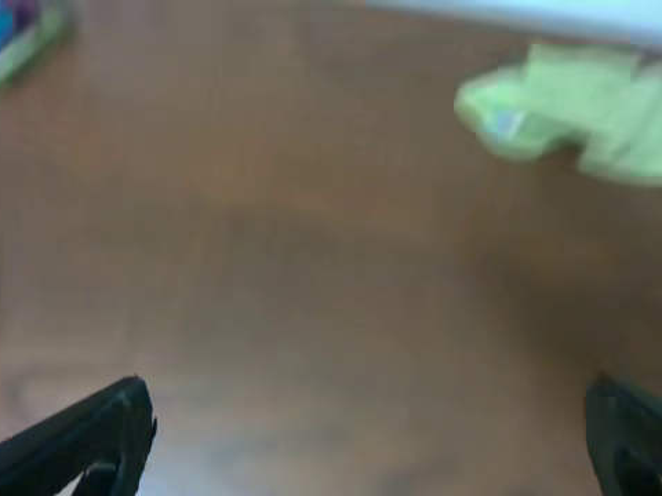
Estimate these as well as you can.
Prompt: how far away is the point at <512, 451> from the camera in this shot
(Unit: cm) Tell me briefly.
Response: About 34.5 centimeters from the camera.

Prompt: Depth of the point at <386, 69> from the viewer (cm)? Tell me briefly.
Response: 54.0 centimeters, roughly.

Prompt: From this vantage point, how far off is the point at <160, 95> (cm)? Tell me briefly.
Response: Depth: 54.4 centimeters.

Prompt: Compare the point at <163, 313> with the point at <642, 42>: which one is closer to the camera? Tell me briefly.
Response: the point at <163, 313>

Prompt: Is the point at <77, 153> out past 30 centimeters from the camera?
Response: yep

